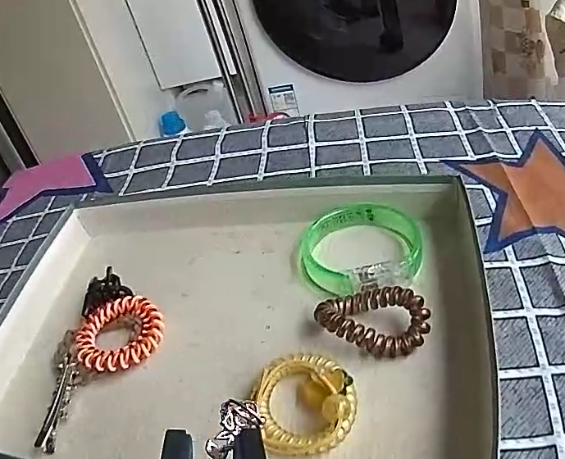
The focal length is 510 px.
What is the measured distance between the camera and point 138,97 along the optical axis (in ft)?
3.803

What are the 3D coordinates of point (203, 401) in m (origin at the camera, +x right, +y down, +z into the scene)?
(-0.040, 0.089, 0.249)

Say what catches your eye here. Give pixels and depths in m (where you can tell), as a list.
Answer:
- orange coil hair tie (120, 344)
- brown coil tie (374, 322)
- yellow coil tie (308, 408)
- thin metal hairpin (58, 408): 0.249 m
- green bangle (359, 246)

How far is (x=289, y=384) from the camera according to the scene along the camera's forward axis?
24.7 centimetres

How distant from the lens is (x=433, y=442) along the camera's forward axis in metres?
0.211

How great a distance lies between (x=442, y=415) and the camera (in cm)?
22.0

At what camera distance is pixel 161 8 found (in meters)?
1.188

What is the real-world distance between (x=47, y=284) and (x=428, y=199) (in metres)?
0.271

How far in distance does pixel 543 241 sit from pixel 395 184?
0.339 ft

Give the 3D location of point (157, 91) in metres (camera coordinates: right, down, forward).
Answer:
(-0.328, -0.386, 1.317)

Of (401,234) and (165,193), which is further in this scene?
(165,193)

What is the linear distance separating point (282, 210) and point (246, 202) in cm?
2.5

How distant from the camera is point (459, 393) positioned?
22.4cm

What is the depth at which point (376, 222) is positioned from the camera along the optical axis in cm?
33.2

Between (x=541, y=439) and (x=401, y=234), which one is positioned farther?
(x=401, y=234)

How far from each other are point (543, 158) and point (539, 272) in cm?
12.9

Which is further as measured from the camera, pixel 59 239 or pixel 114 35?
pixel 114 35

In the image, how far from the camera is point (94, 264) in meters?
0.361
